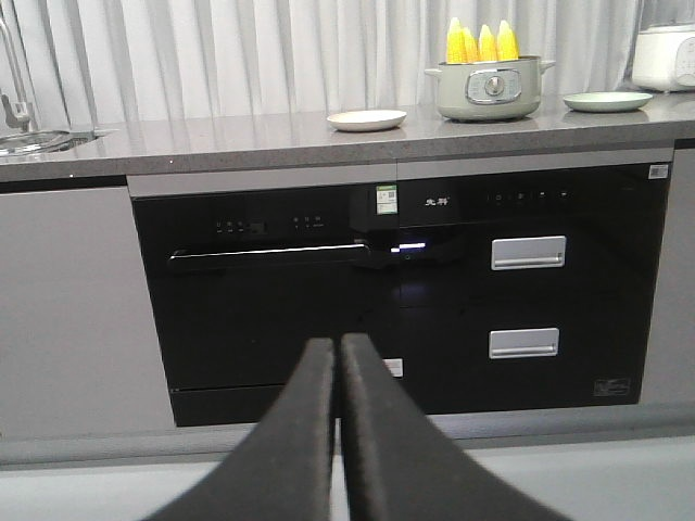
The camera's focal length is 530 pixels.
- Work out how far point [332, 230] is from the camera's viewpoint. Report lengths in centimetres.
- The camera is 121.2cm from point [332, 230].
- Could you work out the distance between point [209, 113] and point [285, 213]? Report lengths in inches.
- Around 28.5in.
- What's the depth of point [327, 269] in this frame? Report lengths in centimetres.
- Roughly 123.9cm.
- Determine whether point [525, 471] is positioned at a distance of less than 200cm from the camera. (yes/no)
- yes
